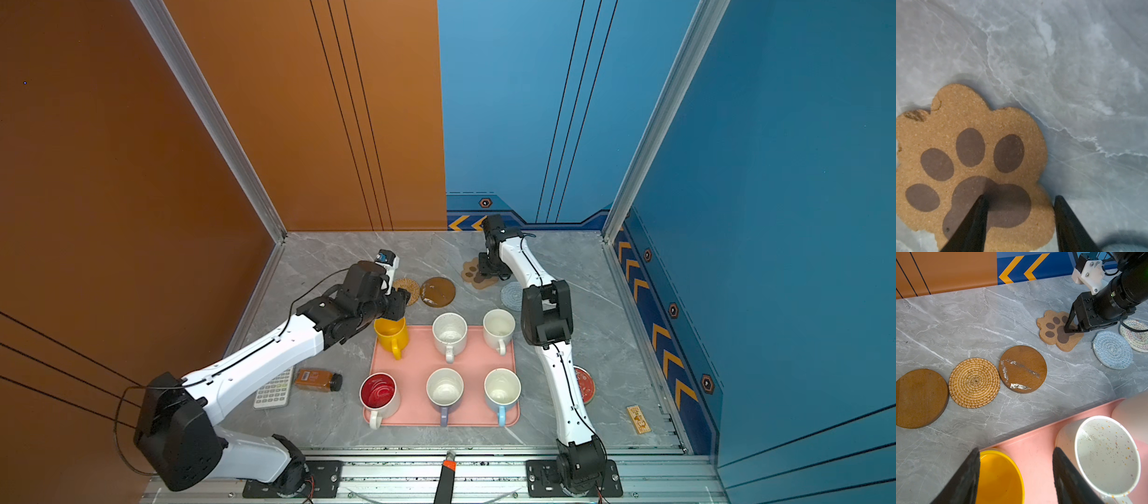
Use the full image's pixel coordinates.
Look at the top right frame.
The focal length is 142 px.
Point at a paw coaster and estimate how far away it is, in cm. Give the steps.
Location: (969, 157)
Edge pixels: (897, 167), (1044, 167)
Size in the image = 1044 − 897 = 147 px
True size ≈ 10.3 cm
Depth = focal length × true size / size in the image = 142 × 10.3 / 147 = 9.9 cm
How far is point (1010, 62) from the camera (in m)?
0.093
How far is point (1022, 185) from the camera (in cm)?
9.6
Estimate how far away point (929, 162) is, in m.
0.098
